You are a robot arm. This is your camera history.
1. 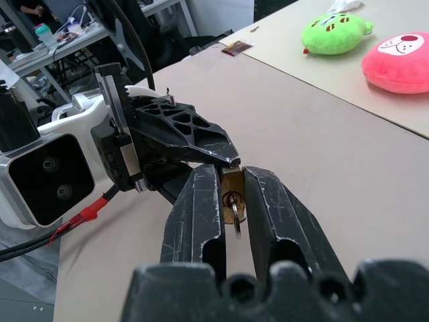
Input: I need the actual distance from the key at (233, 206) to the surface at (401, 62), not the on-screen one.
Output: 11.3 in
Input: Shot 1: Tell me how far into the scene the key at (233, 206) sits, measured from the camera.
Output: 4.0 in
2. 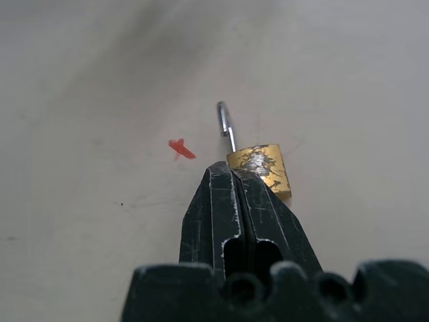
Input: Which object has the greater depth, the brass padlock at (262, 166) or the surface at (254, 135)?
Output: The surface at (254, 135)
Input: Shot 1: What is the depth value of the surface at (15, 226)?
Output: 5.6 in
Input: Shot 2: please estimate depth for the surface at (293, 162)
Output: 5.1 in
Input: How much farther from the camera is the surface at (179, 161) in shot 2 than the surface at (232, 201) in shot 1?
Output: 1.3 in
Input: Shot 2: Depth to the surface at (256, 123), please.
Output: 5.7 in
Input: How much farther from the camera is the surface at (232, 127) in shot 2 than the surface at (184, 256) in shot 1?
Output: 3.2 in
